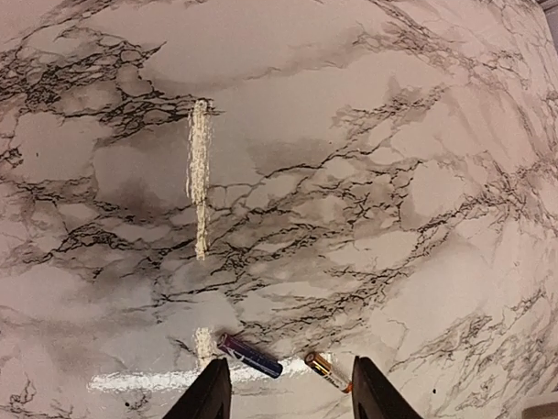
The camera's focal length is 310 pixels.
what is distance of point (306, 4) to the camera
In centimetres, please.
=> Maybe 19.1 centimetres.
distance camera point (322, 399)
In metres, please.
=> It's roughly 0.187 metres from the lens.
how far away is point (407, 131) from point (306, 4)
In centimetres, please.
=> ~12.1 centimetres
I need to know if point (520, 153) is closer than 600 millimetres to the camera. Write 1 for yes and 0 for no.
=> 1
